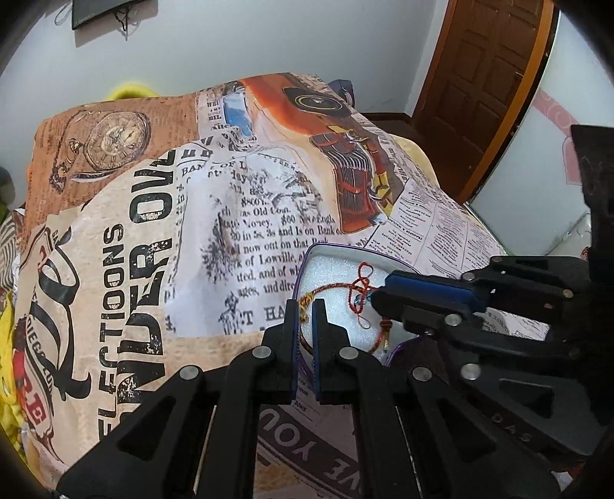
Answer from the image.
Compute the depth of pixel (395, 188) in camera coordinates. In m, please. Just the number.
0.261

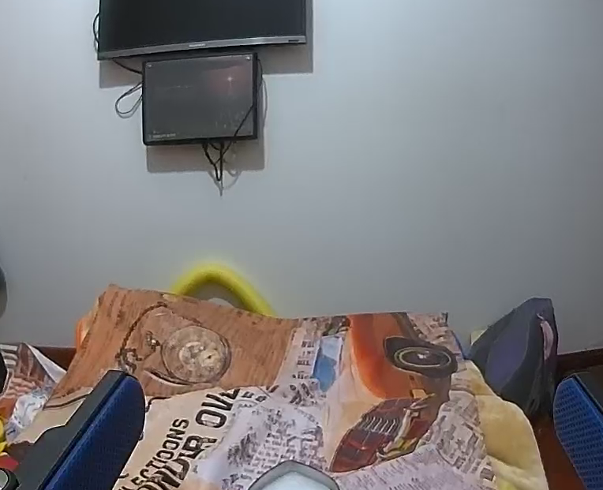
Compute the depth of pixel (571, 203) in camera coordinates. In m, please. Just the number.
1.635

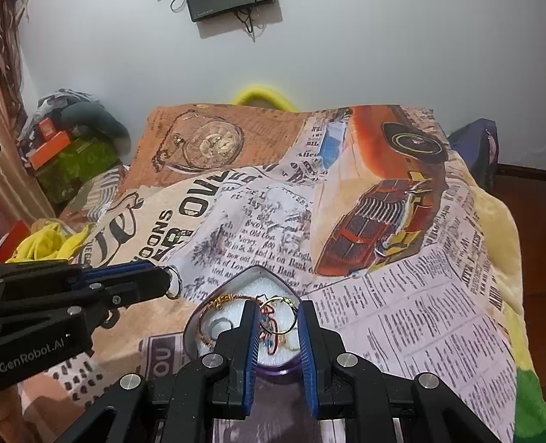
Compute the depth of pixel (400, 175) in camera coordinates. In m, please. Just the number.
0.411

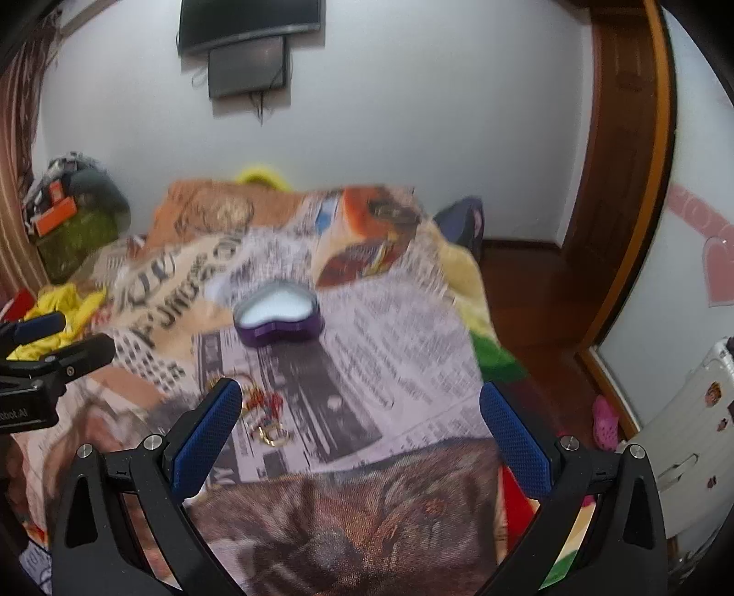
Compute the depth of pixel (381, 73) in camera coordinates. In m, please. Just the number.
1.042

